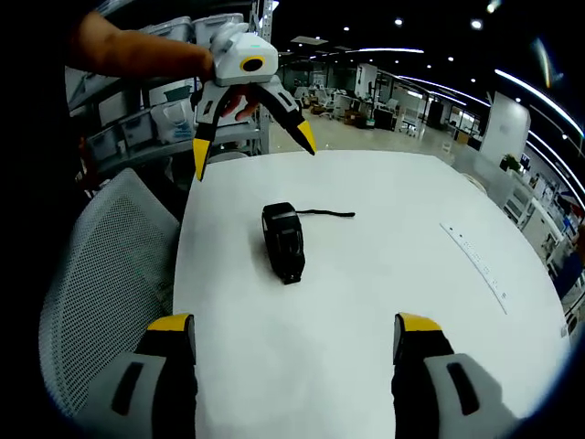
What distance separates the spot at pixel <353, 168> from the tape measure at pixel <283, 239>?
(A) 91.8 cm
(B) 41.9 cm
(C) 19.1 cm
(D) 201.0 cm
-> (B) 41.9 cm
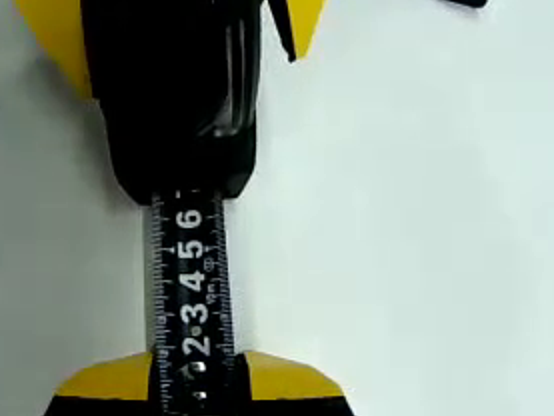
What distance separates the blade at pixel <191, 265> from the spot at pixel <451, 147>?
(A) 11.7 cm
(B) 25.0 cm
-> (A) 11.7 cm
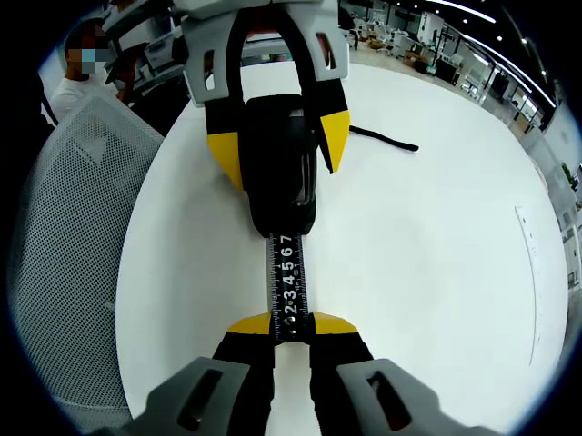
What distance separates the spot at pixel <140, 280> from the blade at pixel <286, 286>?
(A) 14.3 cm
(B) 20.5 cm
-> (A) 14.3 cm
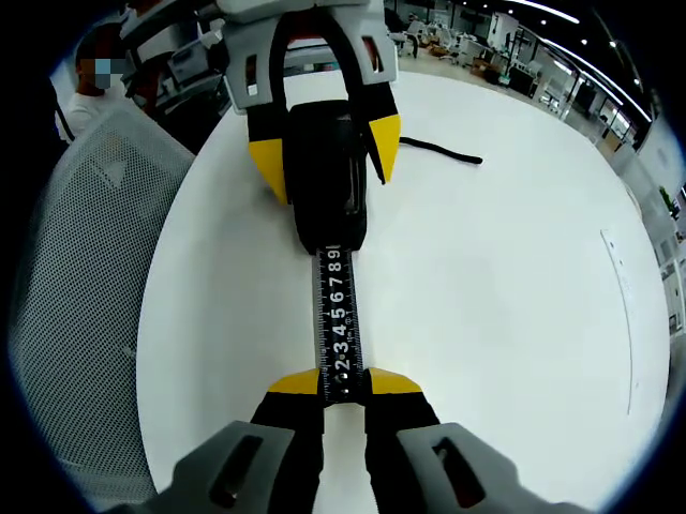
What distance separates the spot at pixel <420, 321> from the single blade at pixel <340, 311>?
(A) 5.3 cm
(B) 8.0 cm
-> (A) 5.3 cm
